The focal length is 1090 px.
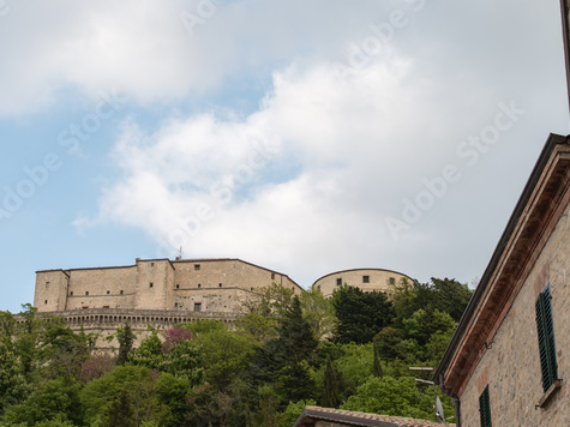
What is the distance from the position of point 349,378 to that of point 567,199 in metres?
54.4

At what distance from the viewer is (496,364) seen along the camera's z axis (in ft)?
49.1

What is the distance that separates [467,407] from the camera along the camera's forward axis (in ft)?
56.3

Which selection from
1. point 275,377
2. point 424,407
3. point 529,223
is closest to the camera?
point 529,223

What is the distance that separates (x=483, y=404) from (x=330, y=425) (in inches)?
404

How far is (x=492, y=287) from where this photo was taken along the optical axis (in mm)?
14318

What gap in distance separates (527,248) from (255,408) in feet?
166

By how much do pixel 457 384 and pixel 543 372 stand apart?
566 centimetres

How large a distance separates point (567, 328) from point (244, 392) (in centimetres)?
5544

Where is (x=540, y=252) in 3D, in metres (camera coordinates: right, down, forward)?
(2.96, 0.45, 12.53)

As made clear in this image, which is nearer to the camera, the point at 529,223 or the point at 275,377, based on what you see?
the point at 529,223

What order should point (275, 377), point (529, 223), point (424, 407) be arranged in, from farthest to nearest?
point (275, 377) > point (424, 407) > point (529, 223)

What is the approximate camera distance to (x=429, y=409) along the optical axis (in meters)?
49.5

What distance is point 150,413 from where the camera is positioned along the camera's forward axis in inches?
2606

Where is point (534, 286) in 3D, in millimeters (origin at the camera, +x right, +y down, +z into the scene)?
(2947, 857, 12771)

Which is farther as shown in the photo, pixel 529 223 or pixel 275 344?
pixel 275 344

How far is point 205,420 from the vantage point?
222 ft

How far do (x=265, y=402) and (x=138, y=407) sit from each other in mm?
13964

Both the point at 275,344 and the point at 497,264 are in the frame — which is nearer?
the point at 497,264

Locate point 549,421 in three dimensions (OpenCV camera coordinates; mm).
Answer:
(2863, 2258, 11735)

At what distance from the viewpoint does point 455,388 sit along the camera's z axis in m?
17.9

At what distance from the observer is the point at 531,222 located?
12.4 m

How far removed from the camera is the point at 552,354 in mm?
11722
